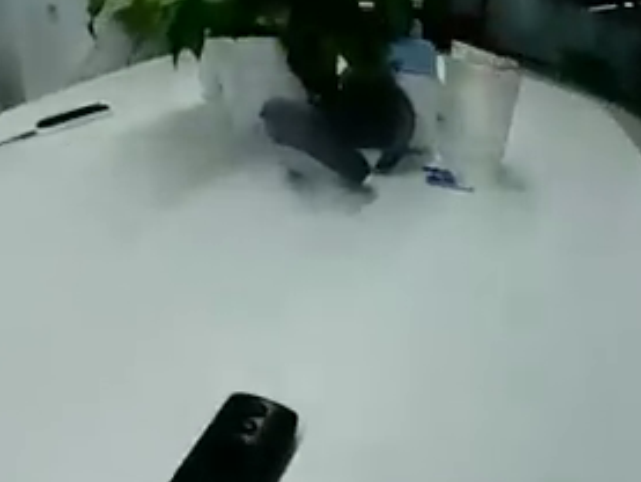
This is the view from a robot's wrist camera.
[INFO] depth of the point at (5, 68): 84.0 in
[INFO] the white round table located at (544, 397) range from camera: 10.4 in
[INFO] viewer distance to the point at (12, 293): 12.0 in
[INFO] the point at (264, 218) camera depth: 16.0 in
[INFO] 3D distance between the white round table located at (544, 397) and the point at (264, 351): 6.8 in
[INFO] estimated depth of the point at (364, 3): 18.6 in
